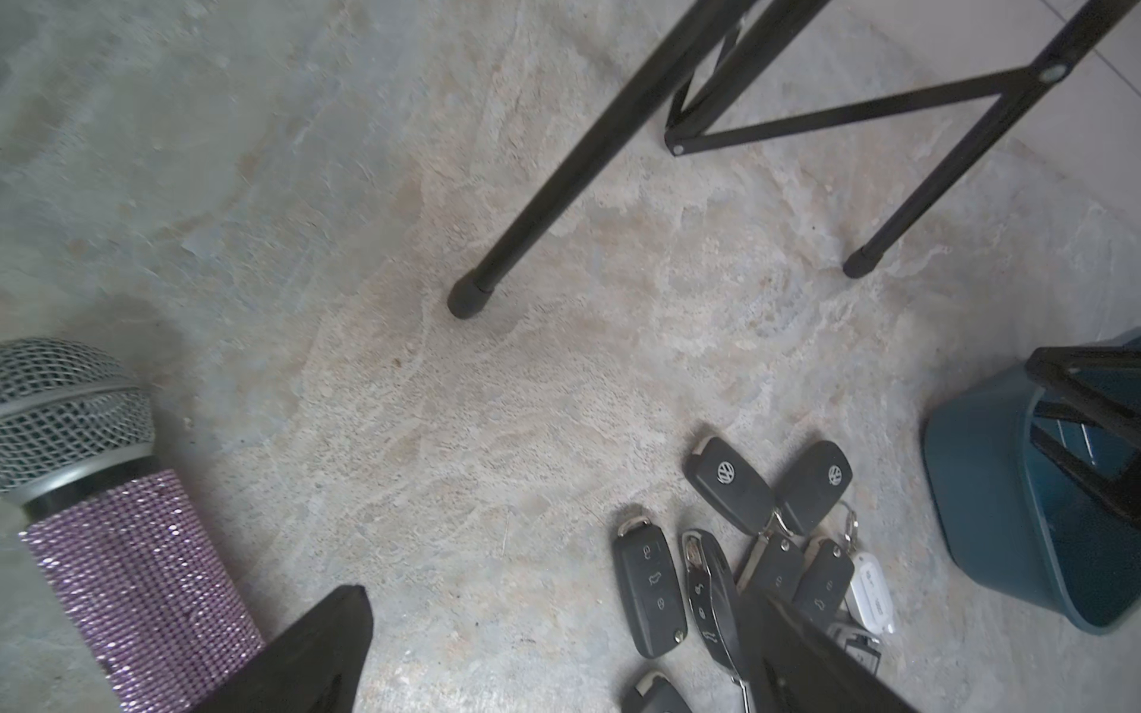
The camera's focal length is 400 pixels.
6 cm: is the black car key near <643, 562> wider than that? no
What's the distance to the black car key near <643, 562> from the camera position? 22.2 cm
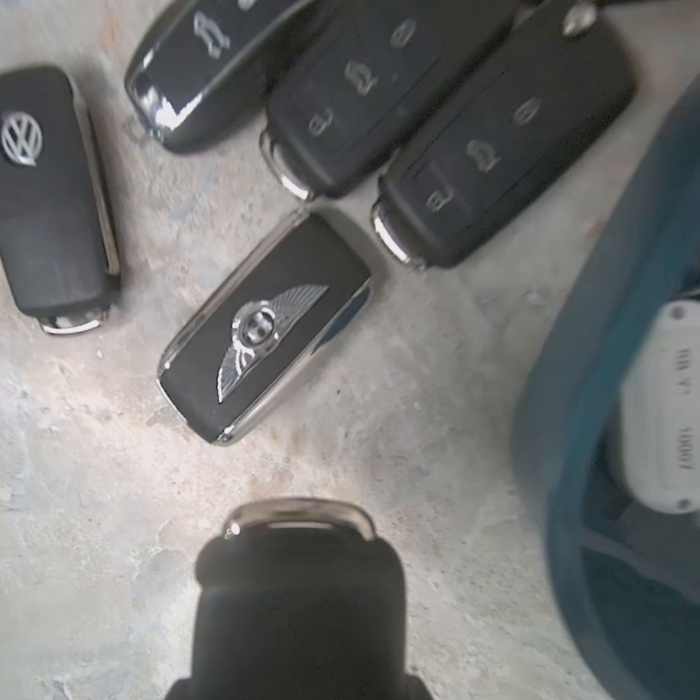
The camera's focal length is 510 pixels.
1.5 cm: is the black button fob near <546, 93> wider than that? yes
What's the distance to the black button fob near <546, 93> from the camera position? 12.9 cm
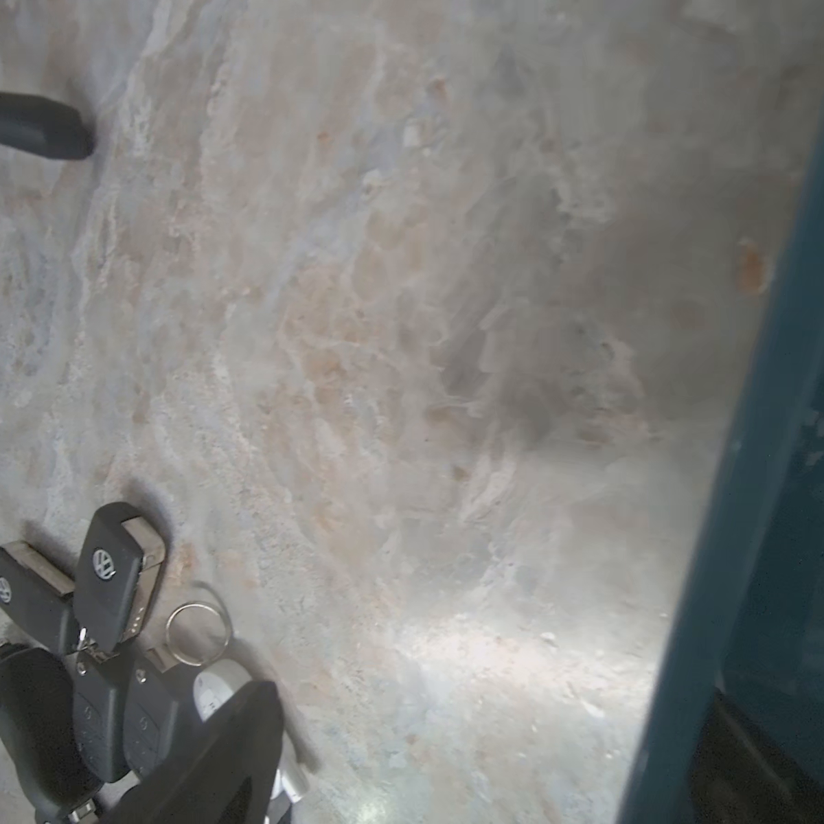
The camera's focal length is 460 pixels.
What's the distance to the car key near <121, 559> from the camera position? 19.1 cm
